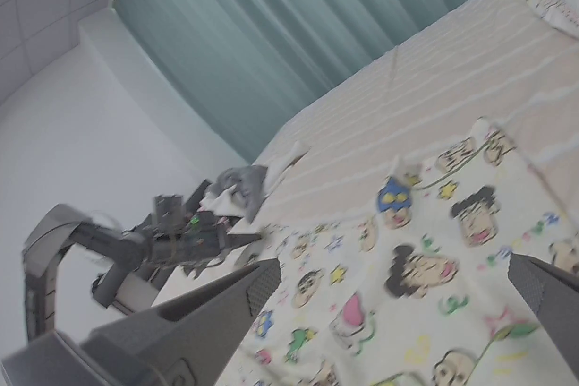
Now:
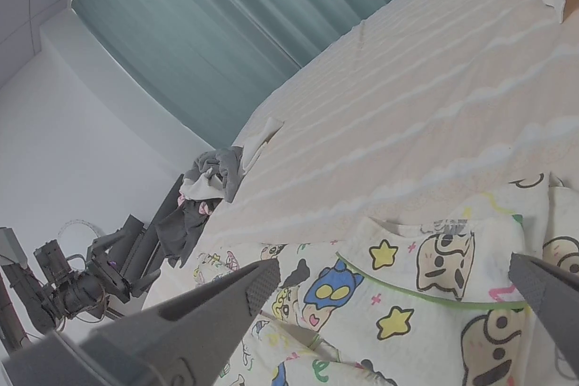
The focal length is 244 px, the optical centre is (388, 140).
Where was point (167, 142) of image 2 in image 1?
[195, 146]
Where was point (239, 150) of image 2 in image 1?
[263, 169]
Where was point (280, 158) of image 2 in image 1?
[304, 188]
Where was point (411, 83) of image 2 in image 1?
[445, 131]
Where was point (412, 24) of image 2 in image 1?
[447, 60]
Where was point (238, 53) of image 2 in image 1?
[271, 68]
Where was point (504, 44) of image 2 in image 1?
[546, 101]
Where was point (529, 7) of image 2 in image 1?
[573, 58]
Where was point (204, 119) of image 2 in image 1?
[233, 128]
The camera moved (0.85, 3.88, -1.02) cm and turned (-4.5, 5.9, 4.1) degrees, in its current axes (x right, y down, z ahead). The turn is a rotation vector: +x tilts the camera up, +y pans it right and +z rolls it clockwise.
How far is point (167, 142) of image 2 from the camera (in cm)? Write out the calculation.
Match in image 1: (195, 146)
Lens distortion: too large to triangulate
Depth ≈ 197.0 cm
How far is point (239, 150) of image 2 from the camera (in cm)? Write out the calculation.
Match in image 1: (263, 169)
Lens distortion: too large to triangulate
Depth ≈ 74.0 cm
